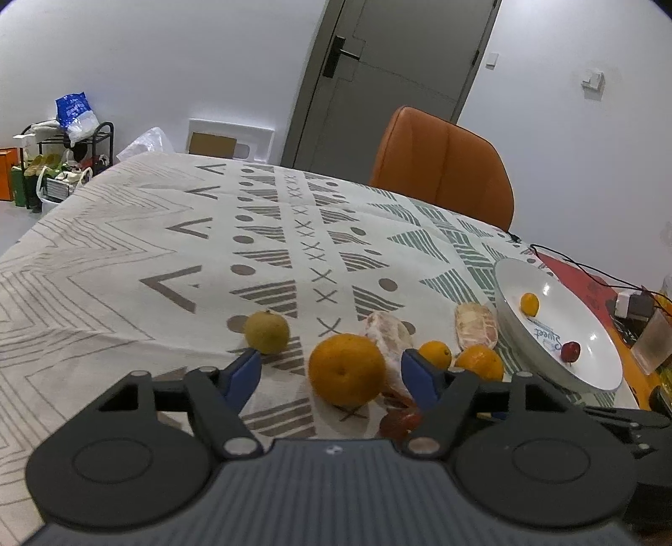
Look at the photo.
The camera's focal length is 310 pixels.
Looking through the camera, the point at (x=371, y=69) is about 132.6 cm away.
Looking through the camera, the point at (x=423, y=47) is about 126.0 cm away.
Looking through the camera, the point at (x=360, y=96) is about 141.7 cm away.
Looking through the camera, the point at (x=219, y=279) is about 21.5 cm away.
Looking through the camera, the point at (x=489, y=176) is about 78.2 cm away.
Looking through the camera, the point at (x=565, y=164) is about 86.4 cm away.
